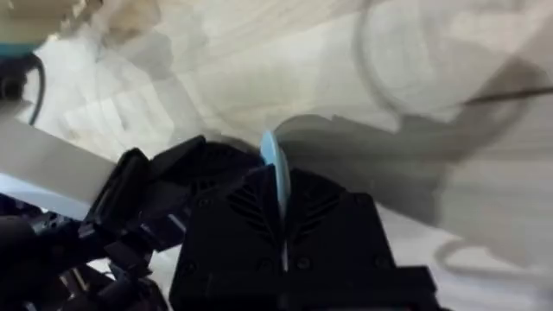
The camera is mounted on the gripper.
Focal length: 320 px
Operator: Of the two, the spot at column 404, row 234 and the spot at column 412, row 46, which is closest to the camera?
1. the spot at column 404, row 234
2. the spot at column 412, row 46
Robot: 2
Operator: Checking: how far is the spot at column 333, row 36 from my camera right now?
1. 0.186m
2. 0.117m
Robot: 1
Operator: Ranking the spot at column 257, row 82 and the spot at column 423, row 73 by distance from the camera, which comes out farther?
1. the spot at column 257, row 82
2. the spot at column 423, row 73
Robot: 1
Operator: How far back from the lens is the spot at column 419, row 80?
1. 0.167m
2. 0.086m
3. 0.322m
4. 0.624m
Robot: 1
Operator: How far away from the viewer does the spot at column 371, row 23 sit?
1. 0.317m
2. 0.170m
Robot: 2
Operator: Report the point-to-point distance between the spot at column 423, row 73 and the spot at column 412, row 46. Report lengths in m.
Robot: 0.015m
